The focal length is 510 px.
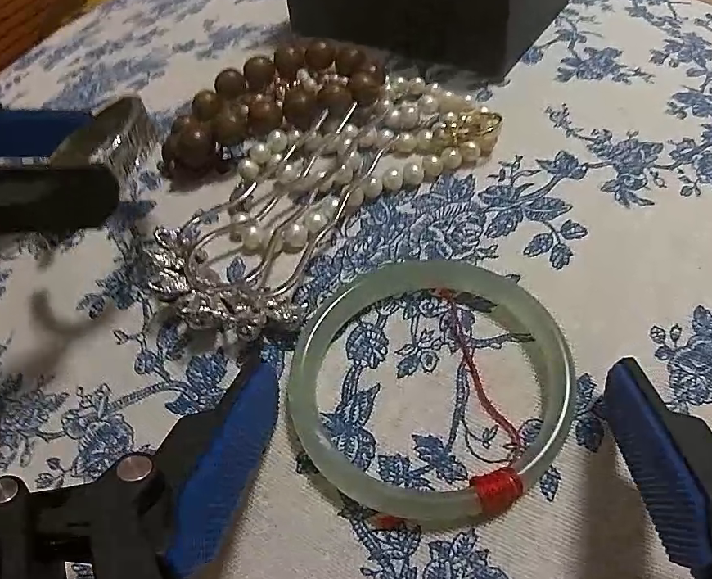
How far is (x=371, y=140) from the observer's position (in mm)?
184

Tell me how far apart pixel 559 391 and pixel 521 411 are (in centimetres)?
1.1

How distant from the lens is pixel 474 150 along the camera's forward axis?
0.171 m

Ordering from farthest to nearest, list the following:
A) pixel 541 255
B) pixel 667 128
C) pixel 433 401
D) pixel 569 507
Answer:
pixel 667 128 → pixel 541 255 → pixel 433 401 → pixel 569 507

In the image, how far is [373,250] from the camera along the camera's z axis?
157 mm

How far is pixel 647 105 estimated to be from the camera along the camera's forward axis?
7.43 inches

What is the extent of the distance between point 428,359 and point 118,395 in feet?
0.298

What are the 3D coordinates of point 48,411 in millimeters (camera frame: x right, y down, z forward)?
(-98, 40, 134)

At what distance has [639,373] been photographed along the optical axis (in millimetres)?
98

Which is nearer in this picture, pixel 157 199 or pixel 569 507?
pixel 569 507

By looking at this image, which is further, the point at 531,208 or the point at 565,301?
the point at 531,208

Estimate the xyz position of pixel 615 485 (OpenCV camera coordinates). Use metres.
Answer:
(0.060, 0.049, 0.103)

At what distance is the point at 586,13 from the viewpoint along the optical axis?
0.250 m

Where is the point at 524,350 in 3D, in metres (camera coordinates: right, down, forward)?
(0.044, 0.017, 0.129)

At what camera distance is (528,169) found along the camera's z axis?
0.171 m

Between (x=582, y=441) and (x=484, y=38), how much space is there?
0.171m

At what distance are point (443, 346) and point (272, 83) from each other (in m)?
0.138

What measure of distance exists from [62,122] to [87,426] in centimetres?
10.8

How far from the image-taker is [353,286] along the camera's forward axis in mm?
142

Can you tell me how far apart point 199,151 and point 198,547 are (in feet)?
0.460

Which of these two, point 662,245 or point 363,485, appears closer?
point 363,485

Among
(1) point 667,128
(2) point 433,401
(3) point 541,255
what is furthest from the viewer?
(1) point 667,128

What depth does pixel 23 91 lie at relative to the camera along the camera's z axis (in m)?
0.277
